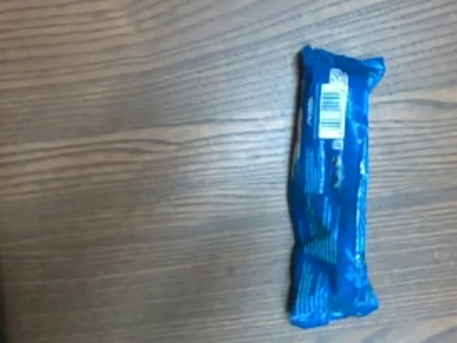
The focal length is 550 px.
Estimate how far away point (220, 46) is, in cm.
39.4
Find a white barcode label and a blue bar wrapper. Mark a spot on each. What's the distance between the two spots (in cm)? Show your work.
White barcode label: at (332, 91), depth ≈ 36.9 cm
Blue bar wrapper: at (332, 293), depth ≈ 36.7 cm
Difference across the image ≈ 13.7 cm
Depth difference = 36.9 - 36.7 = 0.2 cm
Distance = sqrt(difference across the image^2 + depth difference^2) = sqrt(13.7^2 + 0.2^2) = 13.7 cm
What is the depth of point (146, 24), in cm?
39.2
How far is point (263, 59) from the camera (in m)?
0.40
